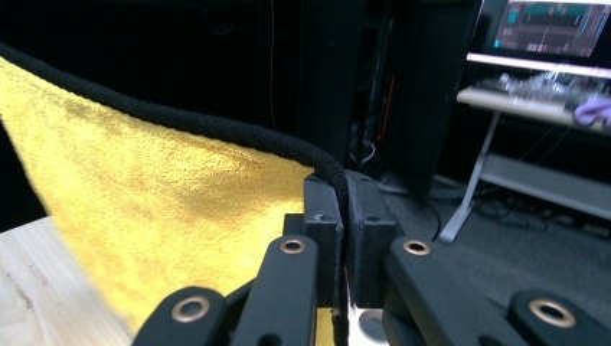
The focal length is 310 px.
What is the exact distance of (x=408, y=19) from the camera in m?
1.665

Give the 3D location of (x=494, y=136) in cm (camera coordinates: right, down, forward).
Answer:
(108.5, -20.9, 177.9)

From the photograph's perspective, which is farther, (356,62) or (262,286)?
(356,62)

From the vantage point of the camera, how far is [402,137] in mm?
1878

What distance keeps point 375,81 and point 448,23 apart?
1.559 feet

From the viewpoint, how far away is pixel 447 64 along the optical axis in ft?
4.693

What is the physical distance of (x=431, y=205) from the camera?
1980 millimetres

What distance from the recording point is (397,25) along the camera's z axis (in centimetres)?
170.7

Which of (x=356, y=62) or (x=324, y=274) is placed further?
(x=356, y=62)

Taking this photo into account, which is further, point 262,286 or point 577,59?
point 577,59

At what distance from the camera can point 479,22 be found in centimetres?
153.5

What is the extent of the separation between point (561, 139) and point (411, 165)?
0.753 metres

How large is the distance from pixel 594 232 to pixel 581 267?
41.3cm

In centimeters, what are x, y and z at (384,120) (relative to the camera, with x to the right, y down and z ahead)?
(49.7, -33.0, 197.2)

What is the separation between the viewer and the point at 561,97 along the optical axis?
1244mm

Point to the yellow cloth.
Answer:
(144, 216)

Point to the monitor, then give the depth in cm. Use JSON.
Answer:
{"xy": [554, 28], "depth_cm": 139.2}

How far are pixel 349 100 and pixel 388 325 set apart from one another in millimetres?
1442

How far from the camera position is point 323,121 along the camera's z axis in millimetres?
1549
